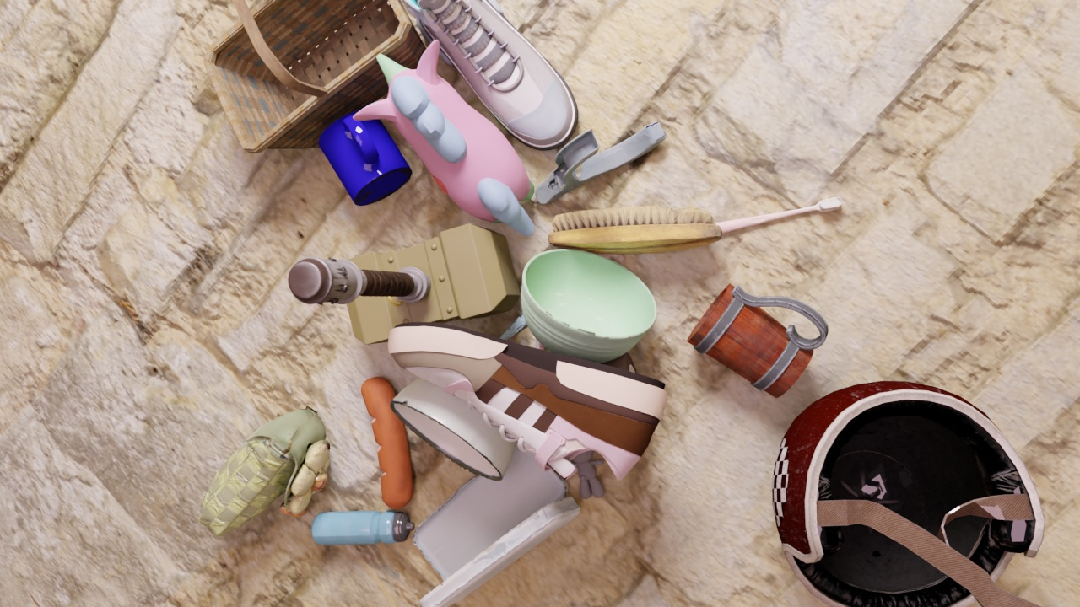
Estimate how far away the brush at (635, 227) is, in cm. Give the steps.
Opposite edges: (549, 233), (723, 233)
Actual size across the line of sight ≈ 19.4 cm
Size in the image = 723 - 549 = 174 px
Focal length ≈ 770 px
Distance from the camera = focal length × actual size / size in the image = 770 × 19.4 / 174 = 85.9 cm
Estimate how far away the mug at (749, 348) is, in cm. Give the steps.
Opposite edges: (710, 304), (807, 365)
Actual size across the line of sight ≈ 12.2 cm
Size in the image = √((807 - 710)² + (365 - 304)²) = 115 px
Distance from the camera = focal length × actual size / size in the image = 770 × 12.2 / 115 = 81.7 cm
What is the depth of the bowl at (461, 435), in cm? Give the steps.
Opposite edges: (401, 390), (507, 469)
Actual size across the line of sight ≈ 15.1 cm
Size in the image = √((507 - 401)² + (469 - 390)²) = 132 px
Distance from the camera = focal length × actual size / size in the image = 770 × 15.1 / 132 = 88.1 cm
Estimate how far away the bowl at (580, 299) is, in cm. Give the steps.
Opposite edges: (521, 306), (657, 306)
Actual size across the line of sight ≈ 14.9 cm
Size in the image = 657 - 521 = 136 px
Distance from the camera = focal length × actual size / size in the image = 770 × 14.9 / 136 = 84.4 cm
